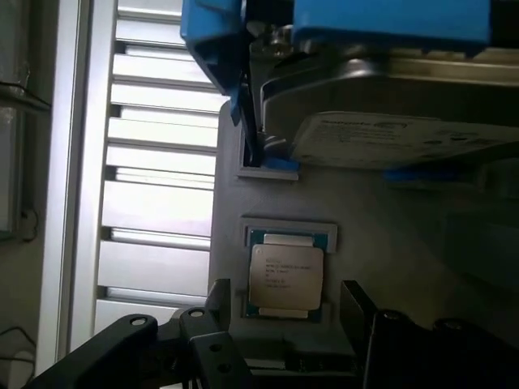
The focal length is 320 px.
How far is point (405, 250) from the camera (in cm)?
19.6
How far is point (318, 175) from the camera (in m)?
0.196
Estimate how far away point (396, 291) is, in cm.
19.8
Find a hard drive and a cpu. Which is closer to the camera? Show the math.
Hard drive: pixel (381, 137), depth ~ 9.9 cm
Cpu: pixel (285, 273), depth ~ 18.6 cm
Depths: 9.9 < 18.6
Closer: hard drive
